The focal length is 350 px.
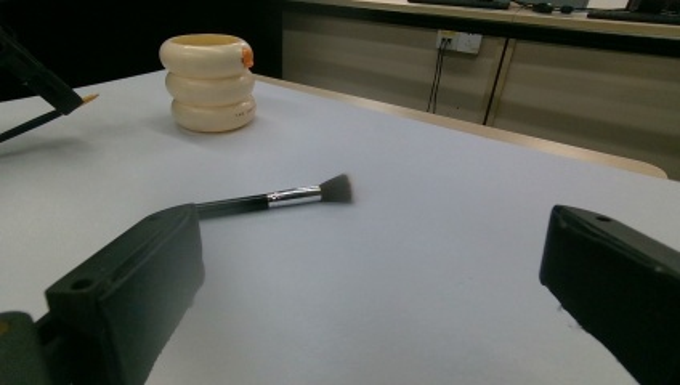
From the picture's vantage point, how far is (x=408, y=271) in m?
0.238

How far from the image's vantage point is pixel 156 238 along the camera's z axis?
0.233 ft

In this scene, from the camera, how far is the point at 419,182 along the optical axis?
343 mm

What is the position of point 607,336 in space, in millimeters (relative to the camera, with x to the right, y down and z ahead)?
(55, 30, 71)

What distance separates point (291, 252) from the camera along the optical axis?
0.250 metres

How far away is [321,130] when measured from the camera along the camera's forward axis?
0.441m

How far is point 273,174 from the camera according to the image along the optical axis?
34.3 cm

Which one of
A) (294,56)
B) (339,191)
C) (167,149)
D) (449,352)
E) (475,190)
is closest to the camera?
(449,352)

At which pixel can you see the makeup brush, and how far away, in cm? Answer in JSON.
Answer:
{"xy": [276, 196], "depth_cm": 29.2}

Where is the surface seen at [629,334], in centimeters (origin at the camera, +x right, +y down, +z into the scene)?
(5.5, 2.7, 6.6)

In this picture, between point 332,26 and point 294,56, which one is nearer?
point 332,26

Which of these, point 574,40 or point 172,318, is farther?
point 574,40

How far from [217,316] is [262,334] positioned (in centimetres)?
3.0

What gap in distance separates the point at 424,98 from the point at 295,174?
135.0 centimetres

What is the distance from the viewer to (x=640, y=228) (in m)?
0.290

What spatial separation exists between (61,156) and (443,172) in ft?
1.293

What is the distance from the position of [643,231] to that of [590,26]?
913 mm

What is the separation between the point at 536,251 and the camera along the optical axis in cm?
26.0
